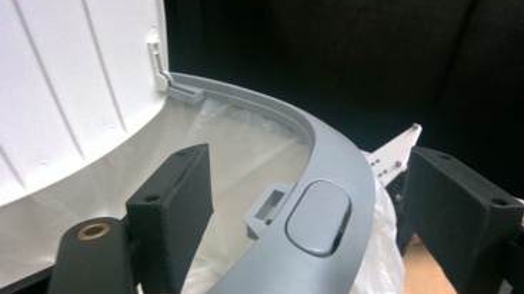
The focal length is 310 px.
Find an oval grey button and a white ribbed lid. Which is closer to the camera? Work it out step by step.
Oval grey button: at (317, 217), depth: about 12.8 cm
White ribbed lid: at (56, 77), depth: about 16.0 cm
Compare the depths: 12.8 < 16.0
Closer to the camera: oval grey button
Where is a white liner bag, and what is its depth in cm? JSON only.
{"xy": [242, 150], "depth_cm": 23.9}
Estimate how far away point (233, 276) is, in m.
0.102
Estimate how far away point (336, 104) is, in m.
1.294
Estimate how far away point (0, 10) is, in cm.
13.4
